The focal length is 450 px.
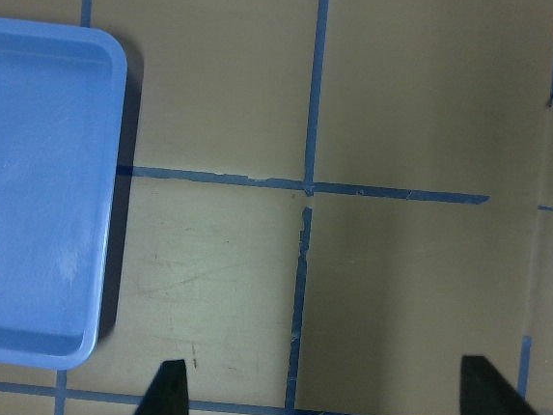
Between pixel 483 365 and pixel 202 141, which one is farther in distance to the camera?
pixel 202 141

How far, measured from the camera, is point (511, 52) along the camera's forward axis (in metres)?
0.446

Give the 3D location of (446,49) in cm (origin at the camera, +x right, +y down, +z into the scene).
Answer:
(17.2, -16.0, 44.8)

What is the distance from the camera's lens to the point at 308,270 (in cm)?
46.2

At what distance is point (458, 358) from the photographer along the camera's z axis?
1.519 ft

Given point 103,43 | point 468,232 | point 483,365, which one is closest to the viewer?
point 483,365

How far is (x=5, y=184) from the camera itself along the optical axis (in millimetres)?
463

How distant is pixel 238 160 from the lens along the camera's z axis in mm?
459

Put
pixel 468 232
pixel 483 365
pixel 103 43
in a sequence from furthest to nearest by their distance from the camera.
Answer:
pixel 468 232, pixel 103 43, pixel 483 365

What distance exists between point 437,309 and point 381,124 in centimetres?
20.1

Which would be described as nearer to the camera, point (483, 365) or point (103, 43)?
point (483, 365)

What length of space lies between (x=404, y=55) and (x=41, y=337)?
472mm

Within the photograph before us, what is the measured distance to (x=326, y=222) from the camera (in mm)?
459

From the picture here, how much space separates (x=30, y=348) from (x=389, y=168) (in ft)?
1.326

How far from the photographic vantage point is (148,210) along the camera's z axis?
463 mm

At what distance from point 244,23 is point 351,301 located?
1.001ft

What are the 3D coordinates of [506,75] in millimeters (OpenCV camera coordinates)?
(234, -134, 448)

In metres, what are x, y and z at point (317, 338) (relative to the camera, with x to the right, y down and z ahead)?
(0.042, 0.136, 0.465)

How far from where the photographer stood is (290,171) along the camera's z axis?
1.502 feet

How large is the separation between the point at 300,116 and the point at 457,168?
0.557 feet

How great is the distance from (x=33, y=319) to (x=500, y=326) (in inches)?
19.14

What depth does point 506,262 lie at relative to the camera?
45.7cm

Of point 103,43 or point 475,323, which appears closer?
point 103,43
